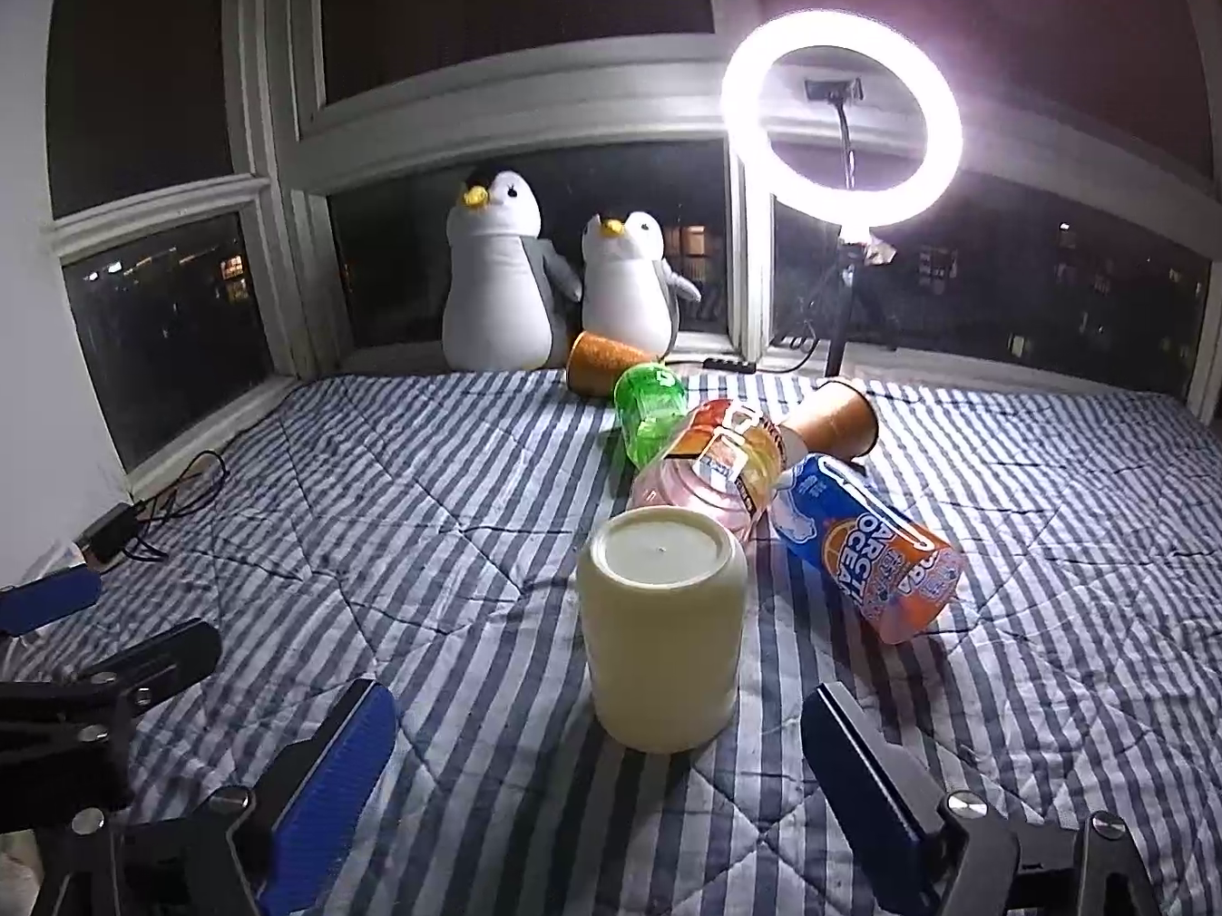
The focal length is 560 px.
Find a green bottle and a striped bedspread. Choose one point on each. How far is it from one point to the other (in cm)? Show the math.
Green bottle: at (650, 400), depth ≈ 45.7 cm
Striped bedspread: at (545, 900), depth ≈ 19.3 cm
Difference across the image ≈ 26.9 cm
Depth difference = 45.7 − 19.3 = 26.4 cm
Total distance = √(difference across the image² + depth difference²) = √(26.9² + 26.4²) = 37.7 cm
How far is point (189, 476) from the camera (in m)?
0.568
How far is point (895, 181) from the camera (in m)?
0.524
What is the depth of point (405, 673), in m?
0.302
